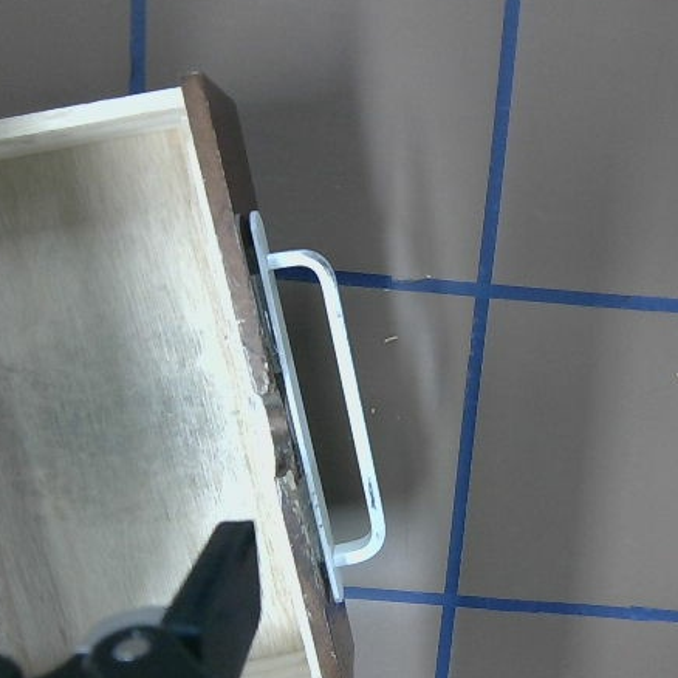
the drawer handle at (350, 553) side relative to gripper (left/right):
Left.
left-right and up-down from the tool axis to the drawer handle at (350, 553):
62 millimeters left, then 139 millimeters down.
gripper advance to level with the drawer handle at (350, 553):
264 millimeters.
